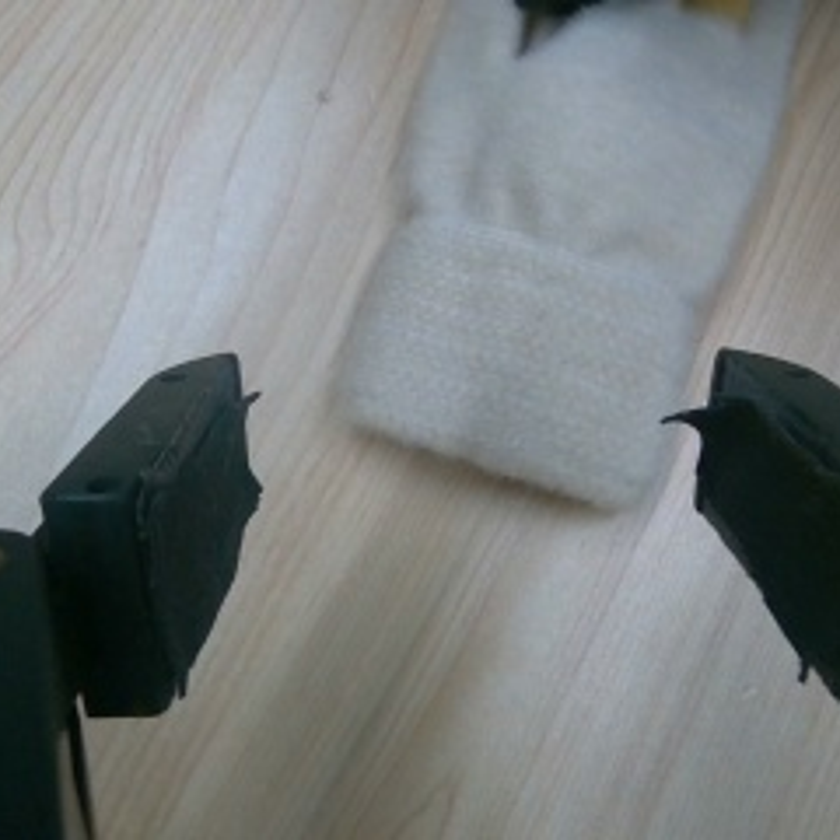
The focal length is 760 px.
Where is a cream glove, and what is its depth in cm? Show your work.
Position in the image: (589, 145)
Edge pixels: (407, 160), (727, 263)
Apparent span = √((727 − 407)² + (263 − 160)²) = 336 px
True span ≈ 8.2 cm
Distance = focal length × true span ÷ apparent span = 760 × 8.2 ÷ 336 = 18.5 cm
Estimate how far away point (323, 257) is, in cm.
19.0
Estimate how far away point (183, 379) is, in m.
0.098
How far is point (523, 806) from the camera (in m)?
0.159
